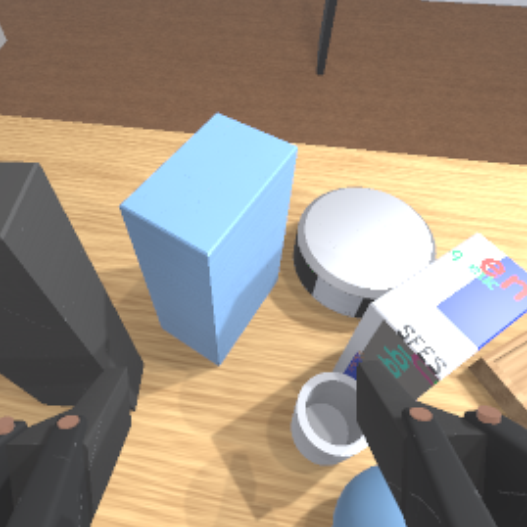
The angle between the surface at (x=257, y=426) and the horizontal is 0 degrees.
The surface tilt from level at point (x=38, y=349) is 90 degrees.
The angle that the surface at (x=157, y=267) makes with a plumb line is 0 degrees.
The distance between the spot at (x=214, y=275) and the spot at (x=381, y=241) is 13cm.
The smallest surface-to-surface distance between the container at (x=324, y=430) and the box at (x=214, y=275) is 5cm.
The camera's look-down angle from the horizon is 58 degrees.
